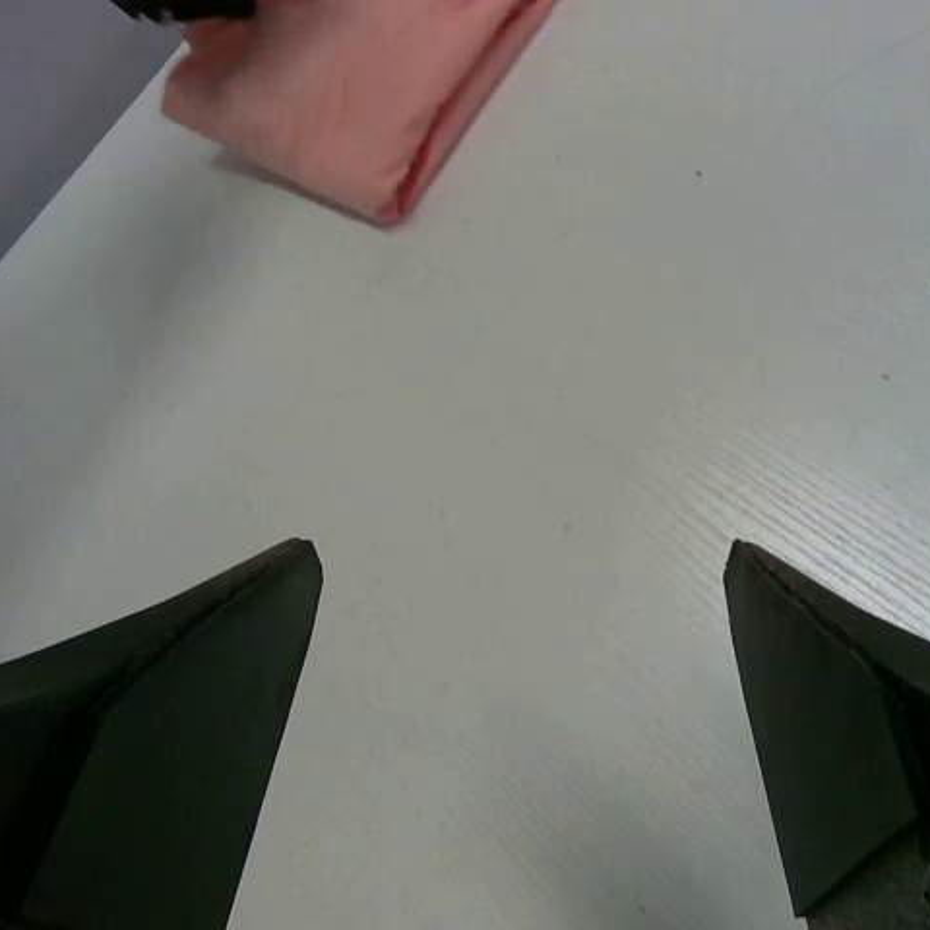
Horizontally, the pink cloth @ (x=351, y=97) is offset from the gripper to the left.
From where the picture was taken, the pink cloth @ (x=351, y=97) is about 18.7 inches away.
